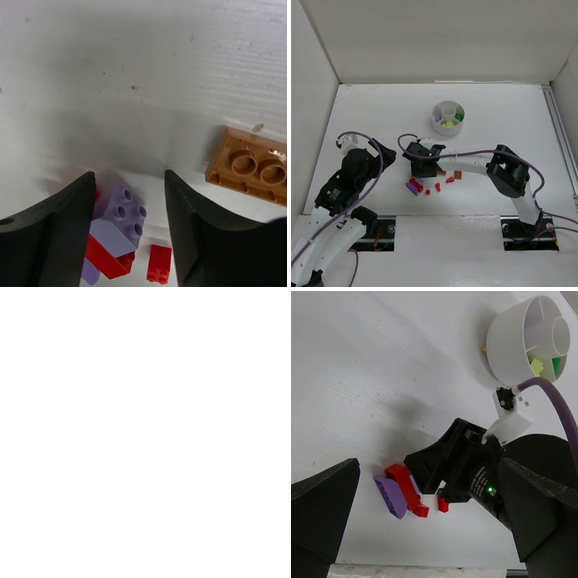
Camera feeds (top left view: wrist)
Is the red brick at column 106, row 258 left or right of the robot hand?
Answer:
Left
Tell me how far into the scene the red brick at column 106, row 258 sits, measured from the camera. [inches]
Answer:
About 6.1 inches
